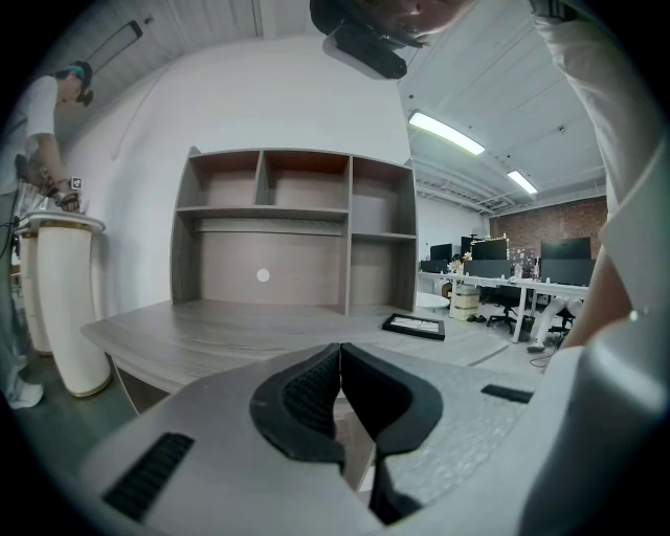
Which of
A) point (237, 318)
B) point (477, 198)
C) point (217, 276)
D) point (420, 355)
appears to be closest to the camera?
point (420, 355)

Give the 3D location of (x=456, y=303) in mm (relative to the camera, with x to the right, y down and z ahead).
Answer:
(2118, 648, 2378)

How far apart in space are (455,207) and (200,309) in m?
5.353

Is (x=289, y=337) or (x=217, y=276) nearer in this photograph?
(x=289, y=337)

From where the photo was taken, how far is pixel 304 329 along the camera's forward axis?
0.375 metres

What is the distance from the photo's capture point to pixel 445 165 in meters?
2.399

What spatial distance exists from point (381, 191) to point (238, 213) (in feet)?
1.901

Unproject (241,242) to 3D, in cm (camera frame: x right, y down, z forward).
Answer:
(-36.7, -9.3, 55.3)

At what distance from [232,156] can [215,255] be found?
383 mm

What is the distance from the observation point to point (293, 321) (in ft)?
1.377

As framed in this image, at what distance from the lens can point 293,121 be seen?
1.868ft

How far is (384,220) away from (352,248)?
0.635 ft

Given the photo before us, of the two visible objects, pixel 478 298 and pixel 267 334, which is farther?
pixel 478 298

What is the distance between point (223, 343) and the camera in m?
0.258

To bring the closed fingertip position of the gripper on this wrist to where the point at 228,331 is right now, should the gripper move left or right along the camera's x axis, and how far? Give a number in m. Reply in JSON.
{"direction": "left", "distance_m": 0.261}

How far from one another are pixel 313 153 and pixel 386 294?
61.7 cm

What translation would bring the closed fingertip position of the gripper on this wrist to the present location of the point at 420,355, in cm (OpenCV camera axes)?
(14.9, 11.5, 14.6)

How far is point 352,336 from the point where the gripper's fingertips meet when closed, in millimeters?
262

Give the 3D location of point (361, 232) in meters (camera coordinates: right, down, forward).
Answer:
(0.080, -0.109, 0.503)

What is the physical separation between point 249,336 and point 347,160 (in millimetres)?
623

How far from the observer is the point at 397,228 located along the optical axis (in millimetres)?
653

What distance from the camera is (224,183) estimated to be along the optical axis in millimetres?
532

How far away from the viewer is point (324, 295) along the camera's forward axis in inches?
24.06

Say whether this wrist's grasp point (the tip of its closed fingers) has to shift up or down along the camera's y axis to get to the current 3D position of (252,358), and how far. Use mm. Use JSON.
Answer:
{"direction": "down", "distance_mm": 105}

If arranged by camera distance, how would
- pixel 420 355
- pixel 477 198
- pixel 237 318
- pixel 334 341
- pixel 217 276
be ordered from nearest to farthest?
pixel 420 355
pixel 334 341
pixel 237 318
pixel 217 276
pixel 477 198

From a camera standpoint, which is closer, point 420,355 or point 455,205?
point 420,355

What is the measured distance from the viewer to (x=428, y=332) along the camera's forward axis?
331 millimetres
